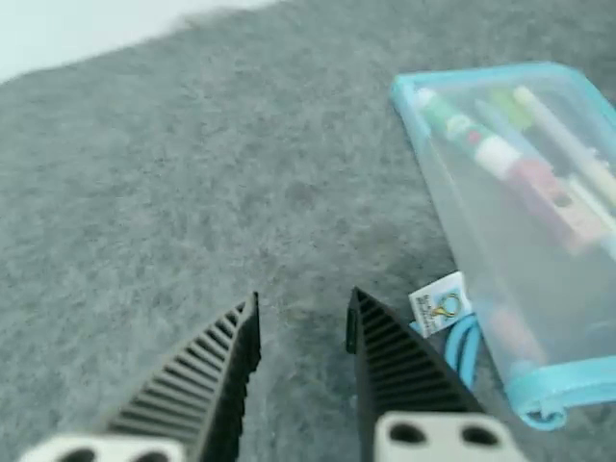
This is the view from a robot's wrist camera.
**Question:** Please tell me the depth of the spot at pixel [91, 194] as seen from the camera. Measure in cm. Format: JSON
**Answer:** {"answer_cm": 27.1}

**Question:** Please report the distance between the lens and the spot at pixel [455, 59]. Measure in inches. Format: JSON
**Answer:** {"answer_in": 11.7}

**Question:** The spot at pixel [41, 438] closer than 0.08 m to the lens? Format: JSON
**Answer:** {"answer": false}

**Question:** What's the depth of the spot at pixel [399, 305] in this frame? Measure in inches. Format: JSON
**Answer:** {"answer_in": 8.2}

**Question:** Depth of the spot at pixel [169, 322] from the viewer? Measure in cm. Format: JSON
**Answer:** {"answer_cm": 21.9}

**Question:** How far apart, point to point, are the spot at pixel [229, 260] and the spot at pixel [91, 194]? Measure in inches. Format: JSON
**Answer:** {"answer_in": 4.2}

